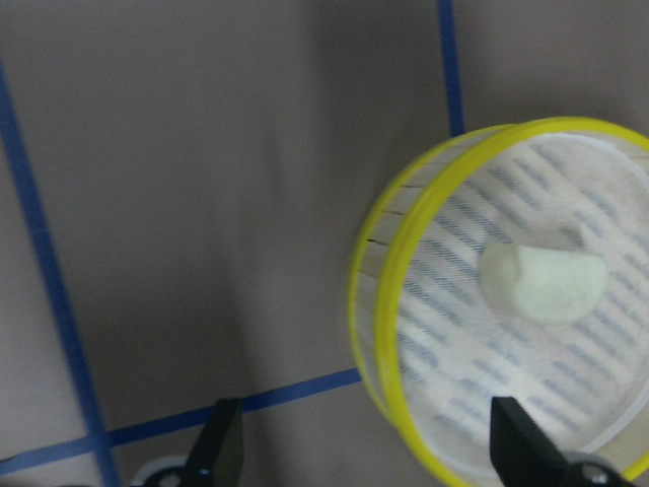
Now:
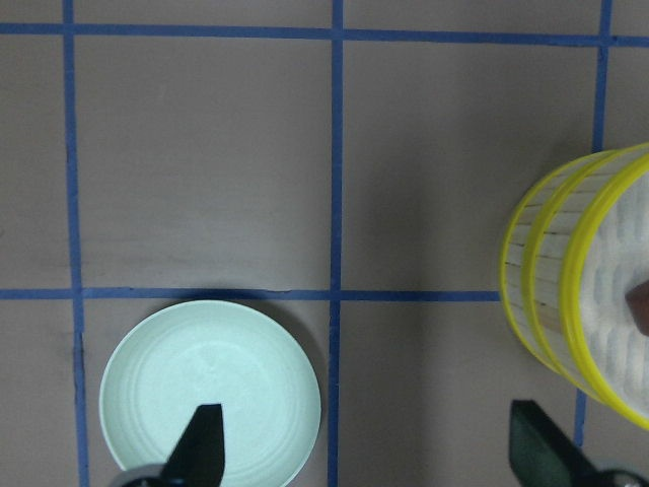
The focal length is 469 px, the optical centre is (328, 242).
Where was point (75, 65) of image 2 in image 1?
out of view
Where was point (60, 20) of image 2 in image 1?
out of view
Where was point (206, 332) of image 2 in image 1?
out of view
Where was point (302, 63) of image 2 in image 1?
out of view
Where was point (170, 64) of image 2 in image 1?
out of view
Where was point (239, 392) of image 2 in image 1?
out of view
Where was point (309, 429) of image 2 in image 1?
out of view
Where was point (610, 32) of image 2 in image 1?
out of view
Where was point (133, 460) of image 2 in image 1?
out of view
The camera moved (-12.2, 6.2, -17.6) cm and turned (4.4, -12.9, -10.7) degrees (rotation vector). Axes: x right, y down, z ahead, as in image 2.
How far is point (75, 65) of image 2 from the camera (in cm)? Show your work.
Same point in image 1: out of view, so can't triangulate
Depth ≈ 42.7 cm
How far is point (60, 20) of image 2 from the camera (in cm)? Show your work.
Same point in image 1: out of view, so can't triangulate
Depth ≈ 42.3 cm
